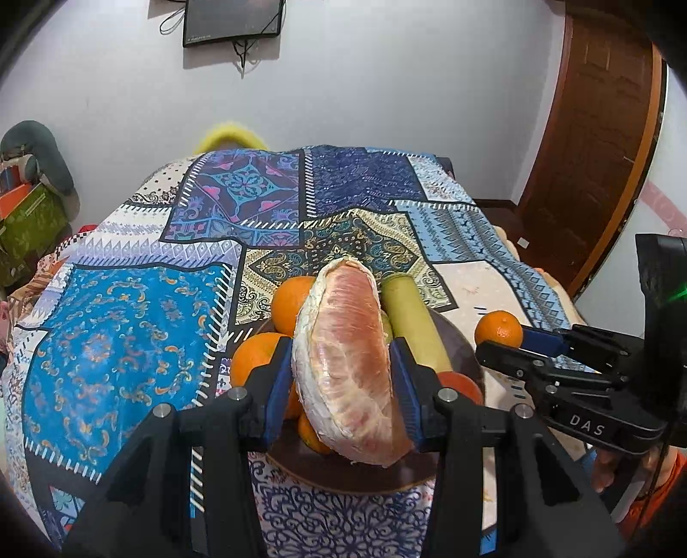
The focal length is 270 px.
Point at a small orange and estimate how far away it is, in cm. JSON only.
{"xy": [499, 326], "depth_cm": 15.5}
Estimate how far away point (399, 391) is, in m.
0.089
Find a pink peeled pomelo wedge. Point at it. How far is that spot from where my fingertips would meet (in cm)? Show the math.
Where the fingertips would meet: at (344, 345), depth ≈ 13.1 cm
Pink peeled pomelo wedge: at (339, 357), depth ≈ 9.9 cm
Ahead = object depth − fingertip depth = 9.9 − 13.1 = -3.2 cm
Right of the fingertips ≈ -0.2 cm
Down from the fingertips ≈ -0.4 cm
Straight-line distance = √(ahead² + right² + down²) = √((-3.2)² + (-0.2)² + (-0.4)²) = 3.2 cm
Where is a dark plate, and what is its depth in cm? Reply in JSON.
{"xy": [332, 473], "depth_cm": 13.0}
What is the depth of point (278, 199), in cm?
39.7
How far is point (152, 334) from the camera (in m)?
0.198
